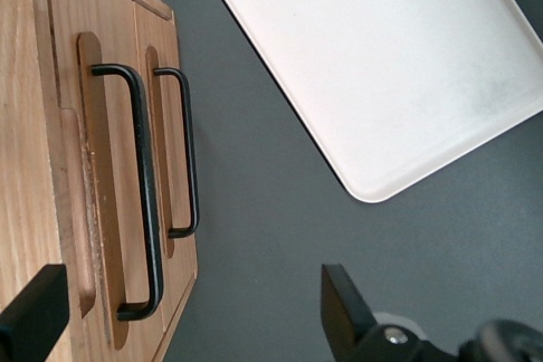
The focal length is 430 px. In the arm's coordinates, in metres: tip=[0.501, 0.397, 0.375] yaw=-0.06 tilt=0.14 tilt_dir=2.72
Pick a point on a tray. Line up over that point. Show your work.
Tray: pixel (388, 29)
Going straight down, the gripper lands at: (252, 142)
Gap right in the picture ≈ 0.161 m
Gap up in the picture ≈ 0.132 m
Picture right, in the arm's axes = (cos(yaw), sin(yaw)) = (cos(-0.06), sin(-0.06)) = (0.998, -0.060)
Picture up, in the arm's axes = (-sin(yaw), cos(yaw)) = (0.060, 0.998)
Move = gap right * picture right + gap up * picture up = 0.161 * (0.998, -0.060) + 0.132 * (0.060, 0.998) = (0.169, 0.122) m
New position = tip + move = (0.501, 0.397) + (0.169, 0.122) = (0.670, 0.519) m
Distance to move = sqrt(0.169^2 + 0.122^2) = 0.208 m
Lined up already (within 0.02 m)? 0.208 >= 0.02, so no
